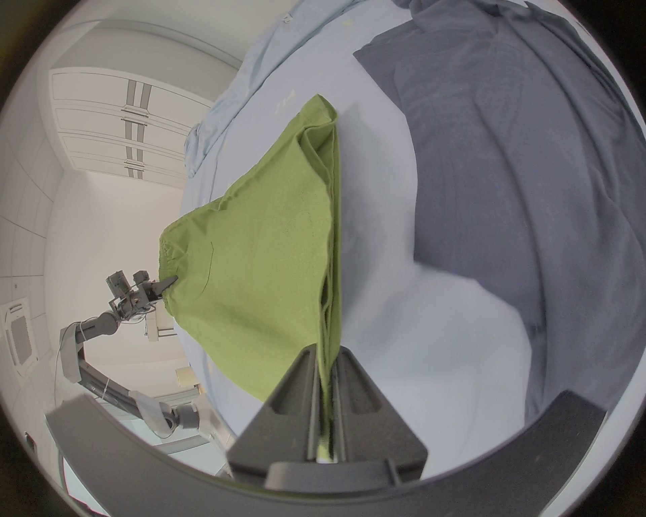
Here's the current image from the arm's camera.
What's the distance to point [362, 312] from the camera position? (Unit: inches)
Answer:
Depth: 4.9 inches.
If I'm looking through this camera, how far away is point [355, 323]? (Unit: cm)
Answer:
About 12.6 centimeters from the camera.
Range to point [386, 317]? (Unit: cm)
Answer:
I'd estimate 11.2 centimeters.
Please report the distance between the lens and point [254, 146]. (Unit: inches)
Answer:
It's about 10.7 inches away.
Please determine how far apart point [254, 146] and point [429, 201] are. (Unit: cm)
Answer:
That's roughly 31.4 centimeters.
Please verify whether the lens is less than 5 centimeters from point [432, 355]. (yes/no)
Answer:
No
